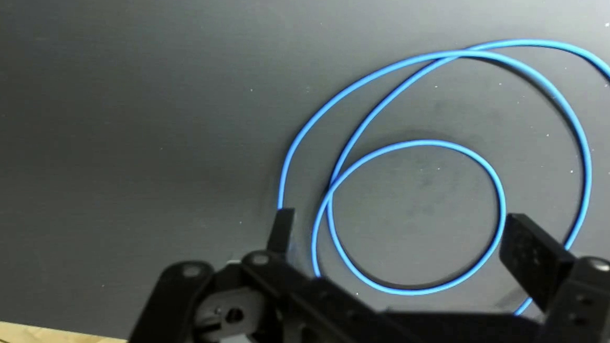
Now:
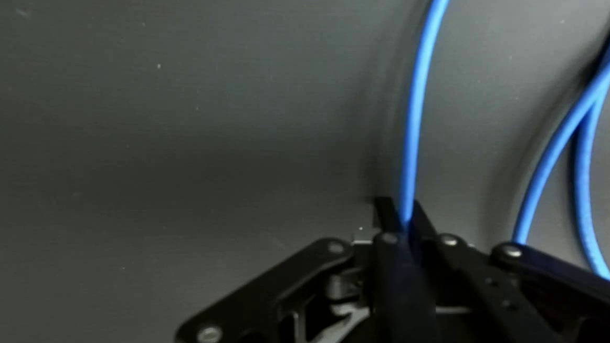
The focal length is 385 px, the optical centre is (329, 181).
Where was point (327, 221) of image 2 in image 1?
[228, 217]
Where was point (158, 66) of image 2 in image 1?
[163, 148]
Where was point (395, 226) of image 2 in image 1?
on the gripper
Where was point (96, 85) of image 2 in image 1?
[135, 151]
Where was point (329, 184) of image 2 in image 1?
[230, 202]
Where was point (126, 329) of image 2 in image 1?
[125, 259]
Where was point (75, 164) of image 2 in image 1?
[118, 181]
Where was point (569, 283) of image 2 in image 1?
on the gripper
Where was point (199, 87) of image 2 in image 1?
[179, 158]
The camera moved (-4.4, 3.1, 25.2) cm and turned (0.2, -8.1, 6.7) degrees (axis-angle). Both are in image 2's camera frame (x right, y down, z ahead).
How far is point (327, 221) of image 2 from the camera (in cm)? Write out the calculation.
Match in image 1: (228, 217)
Lens distortion: small
Corrected for the turn = (228, 217) rotated by (-0.2, 8.1, -6.7) degrees = (289, 226)
Disparity in x = 289 − 327 = -38 px
Pixels from centre = 289 − 329 = -40 px
Depth = (focal length × move right − pixels from centre × move ahead) / disparity = (385 × (-4.4) − (-40) × 25.2) / (-38) = (-1694 − (-1008)) / (-38) = -686 / (-38) = 18.1 cm
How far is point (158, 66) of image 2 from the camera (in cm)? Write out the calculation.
Match in image 1: (163, 148)
Lens distortion: small
Corrected for the turn = (163, 148) rotated by (-0.2, 8.1, -6.7) degrees = (222, 166)
Disparity in y = 166 − 66 = 100 px
Pixels from centre = 166 − 181 = -15 px
Depth = (focal length × move down − pixels from centre × move ahead) / disparity = (385 × 3.1 − (-15) × 25.2) / 100 = (1193.5 − (-378)) / 100 = 1571.5 / 100 = 15.7 cm
